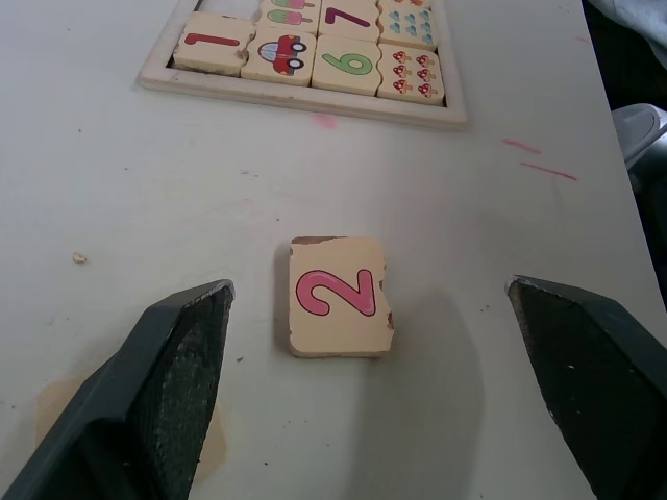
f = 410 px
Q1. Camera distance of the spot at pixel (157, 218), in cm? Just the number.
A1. 11.9

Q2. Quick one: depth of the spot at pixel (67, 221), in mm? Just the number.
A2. 115

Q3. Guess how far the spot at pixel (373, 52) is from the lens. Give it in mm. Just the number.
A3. 176

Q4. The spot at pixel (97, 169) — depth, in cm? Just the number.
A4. 12.6

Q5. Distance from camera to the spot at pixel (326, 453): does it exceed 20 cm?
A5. nope

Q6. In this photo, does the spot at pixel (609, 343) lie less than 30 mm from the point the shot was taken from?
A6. nope

